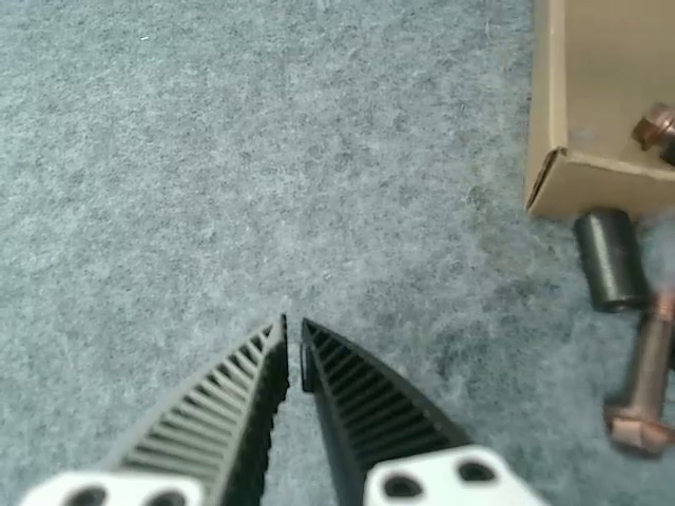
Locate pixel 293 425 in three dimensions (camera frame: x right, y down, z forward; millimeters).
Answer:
(-16, 62, 175)

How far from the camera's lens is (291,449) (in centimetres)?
17.1

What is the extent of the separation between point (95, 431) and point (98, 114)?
170 millimetres

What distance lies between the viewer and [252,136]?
9.37 inches

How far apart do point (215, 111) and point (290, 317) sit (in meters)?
0.124

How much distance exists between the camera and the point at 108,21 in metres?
0.298

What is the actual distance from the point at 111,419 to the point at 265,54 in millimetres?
197

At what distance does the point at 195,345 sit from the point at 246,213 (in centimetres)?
6.3

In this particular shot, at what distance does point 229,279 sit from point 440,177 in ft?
0.336

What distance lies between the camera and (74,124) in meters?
0.262

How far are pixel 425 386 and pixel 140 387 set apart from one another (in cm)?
11.1

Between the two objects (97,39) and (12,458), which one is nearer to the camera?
(12,458)

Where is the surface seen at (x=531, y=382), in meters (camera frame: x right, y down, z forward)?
(0.068, 0.044, 0.168)

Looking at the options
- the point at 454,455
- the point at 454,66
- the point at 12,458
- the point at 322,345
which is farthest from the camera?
the point at 454,66

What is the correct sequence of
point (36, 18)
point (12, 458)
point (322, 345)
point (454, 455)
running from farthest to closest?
point (36, 18) → point (12, 458) → point (322, 345) → point (454, 455)

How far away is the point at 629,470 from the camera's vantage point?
0.499 feet

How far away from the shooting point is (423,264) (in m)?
0.193

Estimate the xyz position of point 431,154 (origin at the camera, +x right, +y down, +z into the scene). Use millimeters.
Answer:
(43, -47, 217)

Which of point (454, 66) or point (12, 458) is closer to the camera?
point (12, 458)

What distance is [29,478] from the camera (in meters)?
0.181

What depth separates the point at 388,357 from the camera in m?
0.179

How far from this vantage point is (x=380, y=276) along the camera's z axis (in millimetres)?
194

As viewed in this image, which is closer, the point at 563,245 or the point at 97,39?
the point at 563,245
